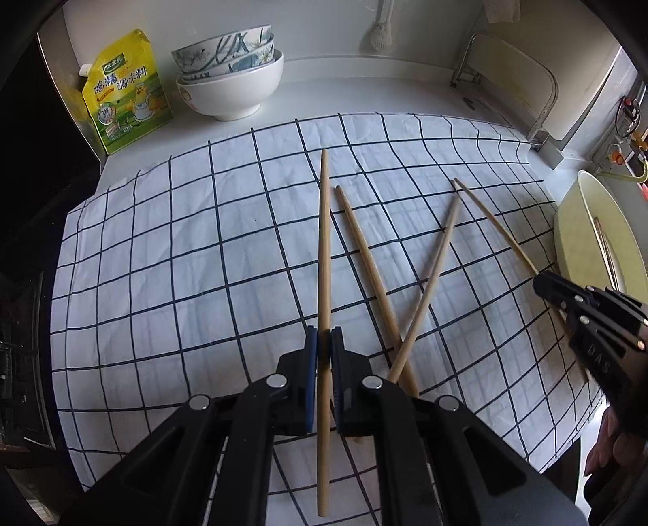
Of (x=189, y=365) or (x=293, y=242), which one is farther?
(x=293, y=242)

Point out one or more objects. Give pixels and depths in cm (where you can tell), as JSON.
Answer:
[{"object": "metal rack", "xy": [506, 81]}, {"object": "checked cloth", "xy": [182, 263], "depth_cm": 18.0}, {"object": "wooden chopstick", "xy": [323, 243], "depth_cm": 14.8}, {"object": "yellow seasoning pouch", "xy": [126, 93]}]

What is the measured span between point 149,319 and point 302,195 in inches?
6.58

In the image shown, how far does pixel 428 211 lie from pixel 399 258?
6.3cm

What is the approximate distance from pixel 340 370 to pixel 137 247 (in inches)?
8.42

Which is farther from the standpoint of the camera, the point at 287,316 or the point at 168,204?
the point at 168,204

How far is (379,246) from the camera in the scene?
194 millimetres

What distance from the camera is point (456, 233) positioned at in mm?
205

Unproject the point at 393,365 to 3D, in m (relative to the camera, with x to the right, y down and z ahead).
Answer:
(0.046, 0.062, 0.149)

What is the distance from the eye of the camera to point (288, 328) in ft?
0.54

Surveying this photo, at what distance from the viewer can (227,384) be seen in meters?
0.15

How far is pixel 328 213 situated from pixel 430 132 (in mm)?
200

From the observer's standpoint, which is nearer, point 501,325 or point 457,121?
point 501,325

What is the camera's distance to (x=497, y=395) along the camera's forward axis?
14.7 cm

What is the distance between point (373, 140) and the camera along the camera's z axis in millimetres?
239

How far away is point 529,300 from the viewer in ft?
0.60

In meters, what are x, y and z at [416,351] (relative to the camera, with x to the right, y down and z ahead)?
(0.067, 0.057, 0.162)

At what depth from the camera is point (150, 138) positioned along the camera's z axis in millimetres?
256
